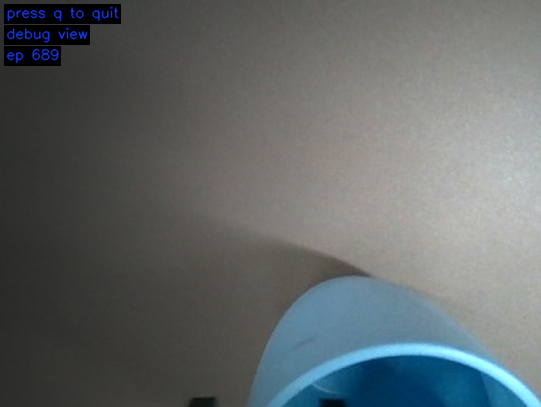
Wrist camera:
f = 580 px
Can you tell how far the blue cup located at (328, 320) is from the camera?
Depth: 5.8 inches.
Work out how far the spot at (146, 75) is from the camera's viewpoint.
The camera is 8.2 inches from the spot at (146, 75).
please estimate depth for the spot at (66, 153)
Depth: 8.4 inches.
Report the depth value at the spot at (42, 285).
About 8.6 inches.
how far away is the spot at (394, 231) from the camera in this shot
Close to 8.3 inches.
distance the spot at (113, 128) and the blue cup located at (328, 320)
The distance is about 4.4 inches.
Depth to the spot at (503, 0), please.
7.9 inches, roughly.
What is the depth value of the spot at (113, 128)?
Its depth is about 8.3 inches.
